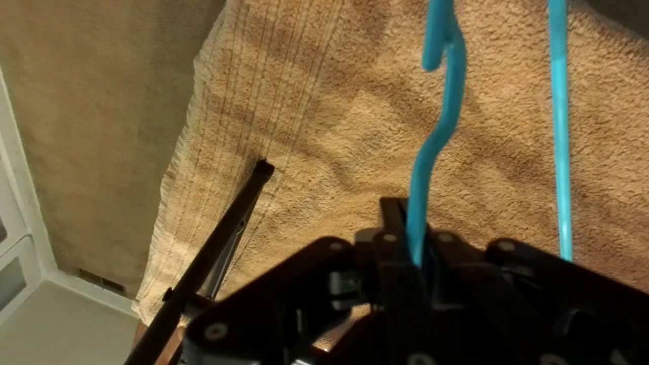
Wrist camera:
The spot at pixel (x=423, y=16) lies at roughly 0.22m from the camera.
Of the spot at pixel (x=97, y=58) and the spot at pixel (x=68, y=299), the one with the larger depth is the spot at pixel (x=68, y=299).
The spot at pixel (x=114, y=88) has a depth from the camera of 1.36m.
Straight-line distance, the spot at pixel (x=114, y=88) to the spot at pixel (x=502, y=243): 1.53m.
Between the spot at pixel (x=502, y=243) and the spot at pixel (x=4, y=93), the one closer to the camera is the spot at pixel (x=502, y=243).
